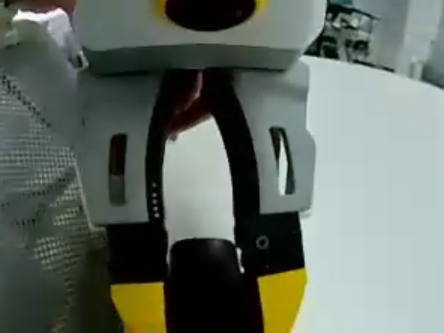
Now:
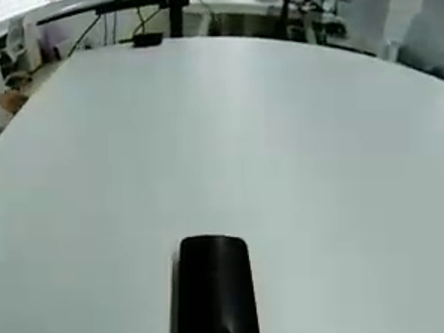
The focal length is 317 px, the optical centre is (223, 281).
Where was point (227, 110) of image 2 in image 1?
[377, 136]
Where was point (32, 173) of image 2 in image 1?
hidden
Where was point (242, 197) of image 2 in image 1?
[438, 220]
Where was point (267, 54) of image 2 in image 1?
[360, 80]
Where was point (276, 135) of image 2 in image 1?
[426, 167]
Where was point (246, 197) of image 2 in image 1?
[441, 220]
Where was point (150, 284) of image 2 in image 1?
[422, 288]
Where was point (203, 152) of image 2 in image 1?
[390, 176]
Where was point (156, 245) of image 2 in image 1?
[409, 256]
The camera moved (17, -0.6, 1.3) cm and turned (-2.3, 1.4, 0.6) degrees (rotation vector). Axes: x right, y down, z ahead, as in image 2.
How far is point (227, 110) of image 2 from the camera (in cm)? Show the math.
Same point in image 1: (377, 136)
Lens distortion: too large to triangulate
Depth ≈ 29.8 cm
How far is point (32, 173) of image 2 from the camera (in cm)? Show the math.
Same point in image 1: hidden, so can't triangulate
Depth ≈ 23.0 cm
